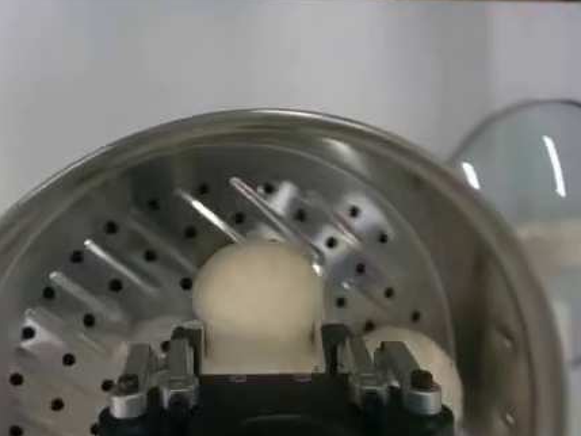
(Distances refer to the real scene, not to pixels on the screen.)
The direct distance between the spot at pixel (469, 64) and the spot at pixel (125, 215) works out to 38.5 centimetres.
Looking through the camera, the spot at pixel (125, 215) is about 22.1 centimetres away.
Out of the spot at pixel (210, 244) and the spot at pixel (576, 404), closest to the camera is the spot at pixel (210, 244).
